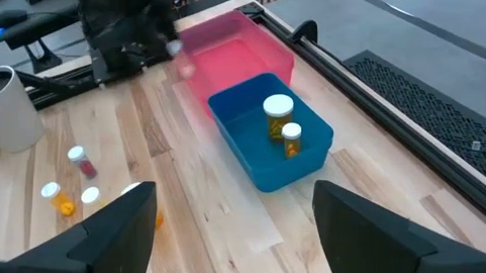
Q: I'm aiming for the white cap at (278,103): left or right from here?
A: right
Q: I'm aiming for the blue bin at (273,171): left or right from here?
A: right
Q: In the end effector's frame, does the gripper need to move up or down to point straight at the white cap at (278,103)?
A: down
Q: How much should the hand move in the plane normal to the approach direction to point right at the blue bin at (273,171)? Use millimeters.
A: right by 88 mm and down by 148 mm
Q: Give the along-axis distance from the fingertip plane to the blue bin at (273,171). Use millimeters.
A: 302 mm
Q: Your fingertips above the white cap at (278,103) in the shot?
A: no
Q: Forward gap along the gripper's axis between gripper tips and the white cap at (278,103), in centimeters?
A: 39.7 cm
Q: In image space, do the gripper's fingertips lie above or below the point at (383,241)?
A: above
